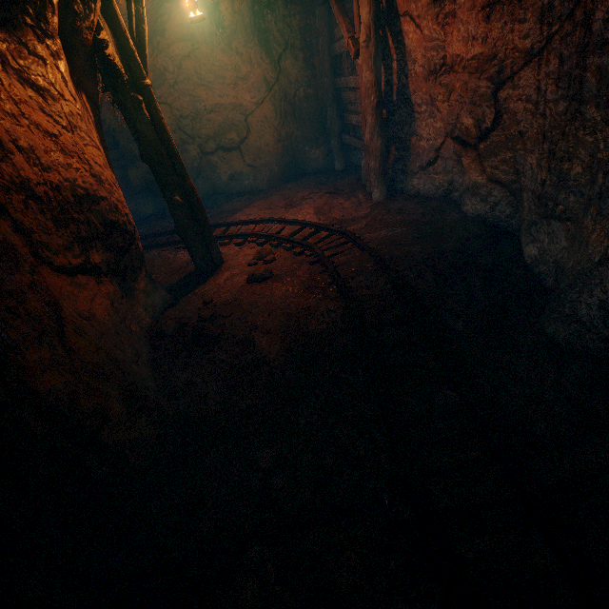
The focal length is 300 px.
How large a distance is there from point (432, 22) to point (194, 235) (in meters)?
4.75

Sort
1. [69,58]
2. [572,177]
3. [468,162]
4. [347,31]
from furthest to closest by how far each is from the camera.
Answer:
1. [347,31]
2. [468,162]
3. [69,58]
4. [572,177]

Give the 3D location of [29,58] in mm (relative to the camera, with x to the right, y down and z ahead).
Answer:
(-2587, -2318, 2869)

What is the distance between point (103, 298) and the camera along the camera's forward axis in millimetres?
3531

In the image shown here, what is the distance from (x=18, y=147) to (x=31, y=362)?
1.82 meters

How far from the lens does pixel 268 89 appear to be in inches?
333

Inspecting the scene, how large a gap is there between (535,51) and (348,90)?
5422 millimetres

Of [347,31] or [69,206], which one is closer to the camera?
[69,206]

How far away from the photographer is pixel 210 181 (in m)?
9.96

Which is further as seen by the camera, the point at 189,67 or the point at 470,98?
the point at 189,67

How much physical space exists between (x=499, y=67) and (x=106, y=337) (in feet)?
18.1

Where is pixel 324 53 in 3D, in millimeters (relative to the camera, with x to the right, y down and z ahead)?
(519, -6671, 8102)

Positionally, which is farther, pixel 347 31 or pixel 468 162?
pixel 347 31

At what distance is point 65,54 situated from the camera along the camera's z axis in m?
3.51

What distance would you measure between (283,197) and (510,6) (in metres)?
5.73

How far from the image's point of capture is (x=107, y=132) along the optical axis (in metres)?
8.55

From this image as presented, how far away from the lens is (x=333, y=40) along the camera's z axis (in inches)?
320

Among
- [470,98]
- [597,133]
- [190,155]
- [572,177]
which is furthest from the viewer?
[190,155]

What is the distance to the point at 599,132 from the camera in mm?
2914

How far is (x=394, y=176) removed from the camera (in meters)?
7.16

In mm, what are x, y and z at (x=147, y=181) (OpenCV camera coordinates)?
(-4490, -3535, 8734)

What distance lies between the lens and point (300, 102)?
9.02 metres

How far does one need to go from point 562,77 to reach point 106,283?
5502mm
